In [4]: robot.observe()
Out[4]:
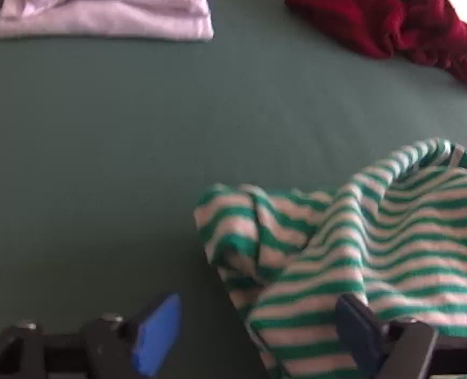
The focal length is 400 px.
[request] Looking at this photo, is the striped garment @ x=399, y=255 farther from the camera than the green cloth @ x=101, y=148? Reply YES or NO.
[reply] NO
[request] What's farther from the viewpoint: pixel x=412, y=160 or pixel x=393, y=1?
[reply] pixel x=393, y=1
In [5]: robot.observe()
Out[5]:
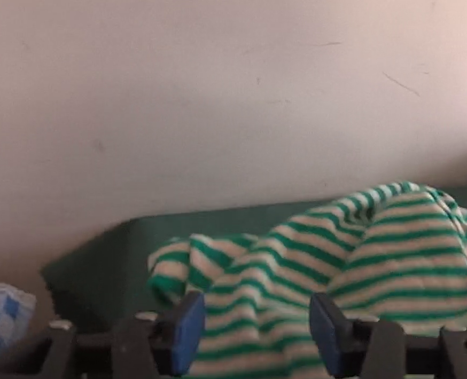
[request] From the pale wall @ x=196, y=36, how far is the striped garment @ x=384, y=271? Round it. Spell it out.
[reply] twenty-two centimetres
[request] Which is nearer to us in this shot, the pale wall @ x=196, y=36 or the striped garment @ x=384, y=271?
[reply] the striped garment
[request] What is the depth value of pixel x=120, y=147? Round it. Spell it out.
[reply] thirty-three centimetres
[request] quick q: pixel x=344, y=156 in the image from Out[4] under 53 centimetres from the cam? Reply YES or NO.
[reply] YES
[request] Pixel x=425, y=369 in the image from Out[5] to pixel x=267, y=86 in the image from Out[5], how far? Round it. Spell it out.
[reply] twenty-nine centimetres
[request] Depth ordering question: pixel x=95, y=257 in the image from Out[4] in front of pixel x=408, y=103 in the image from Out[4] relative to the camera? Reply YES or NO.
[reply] YES
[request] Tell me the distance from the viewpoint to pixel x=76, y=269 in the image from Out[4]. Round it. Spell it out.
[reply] twenty-two centimetres
